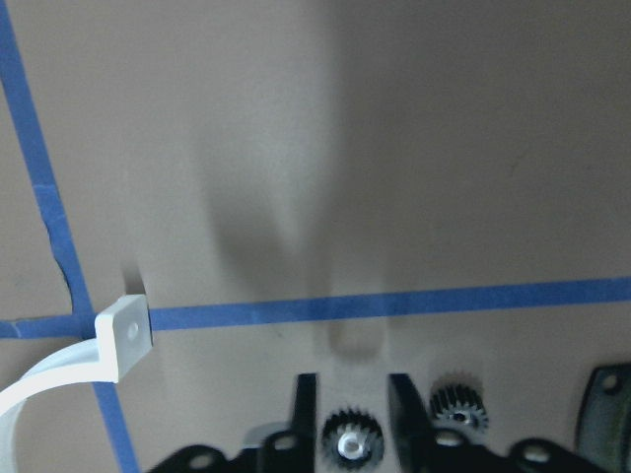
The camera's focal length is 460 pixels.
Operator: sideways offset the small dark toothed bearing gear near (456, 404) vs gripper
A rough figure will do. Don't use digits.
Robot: Right: four centimetres
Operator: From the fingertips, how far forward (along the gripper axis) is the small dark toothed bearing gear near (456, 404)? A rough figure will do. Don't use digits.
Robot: Two centimetres
